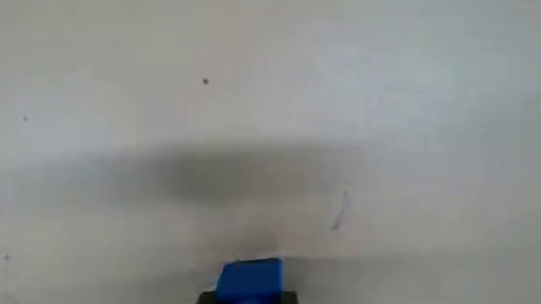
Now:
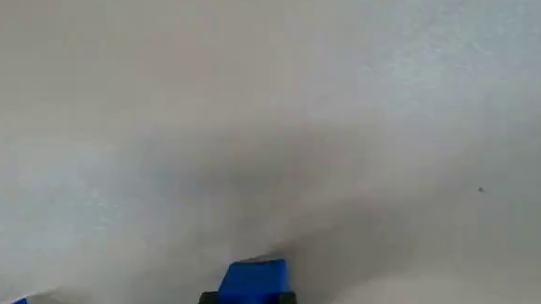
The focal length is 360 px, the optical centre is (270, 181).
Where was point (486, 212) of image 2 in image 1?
[23, 136]
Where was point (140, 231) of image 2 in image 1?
out of view
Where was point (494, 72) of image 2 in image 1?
[38, 12]
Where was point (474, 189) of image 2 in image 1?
[15, 112]
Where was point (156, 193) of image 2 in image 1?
out of view
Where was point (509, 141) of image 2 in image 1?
[46, 76]
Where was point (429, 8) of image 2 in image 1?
out of view
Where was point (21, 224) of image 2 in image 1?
out of view
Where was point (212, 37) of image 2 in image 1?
out of view
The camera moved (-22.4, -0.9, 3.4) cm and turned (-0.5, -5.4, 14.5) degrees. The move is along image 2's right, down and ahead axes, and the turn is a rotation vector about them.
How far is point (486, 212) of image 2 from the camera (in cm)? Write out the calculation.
Match in image 1: (23, 136)
Lens distortion: small
Without the rotation = (23, 136) rotated by (0.5, 5.4, -14.5) degrees = (66, 191)
Shift in x = 66 − 486 = -420 px
Pixels from centre = 66 − 270 = -204 px
Depth = (focal length × move right − pixels from centre × move ahead) ÷ shift = (360 × (-22.4) − (-204) × 3.4) ÷ (-420) = (-8064 − (-693.6)) ÷ (-420) = -7370.4 ÷ (-420) = 17.5 cm
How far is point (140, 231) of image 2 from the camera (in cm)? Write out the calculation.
Match in image 1: out of view, so can't triangulate
Estimated depth ≈ 19.8 cm
